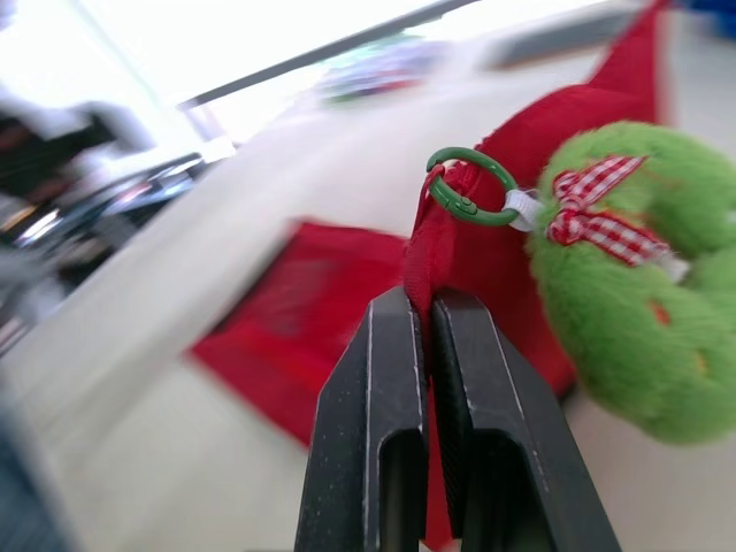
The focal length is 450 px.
**Which sits in front relative to the camera, point x=339, y=18 or the green plush charm at x=645, y=277?**
Of point x=339, y=18 and the green plush charm at x=645, y=277, the lower depth value goes to the green plush charm at x=645, y=277.

**How far back from the lens is the red strap at x=422, y=255 (cm)?**
From the look of it, the red strap at x=422, y=255 is 9.2 centimeters from the camera.

**How much farther than point x=524, y=395 is point x=662, y=430 from the camera (cm)?**
With point x=524, y=395 set to zero depth, point x=662, y=430 sits at 2.2 centimeters.

**Of the two, point x=50, y=429 and point x=618, y=381, which is closest to the camera?**
In this photo, of point x=50, y=429 and point x=618, y=381, the one closer to the camera is point x=618, y=381.

**How far into the scene is point x=699, y=148, counting from the camera (cm)?**
The distance between the lens and point x=699, y=148 is 9.7 centimeters.

**camera to point x=585, y=188 distance pls
[cm]**
In camera coordinates, point x=585, y=188 has a depth of 9.7 centimeters.

**Judging from the image, how far is the red strap at x=422, y=255 from the green plush charm at x=645, y=277 (cm)?**
A string stretched from the red strap at x=422, y=255 to the green plush charm at x=645, y=277 would measure 4.3 centimeters.

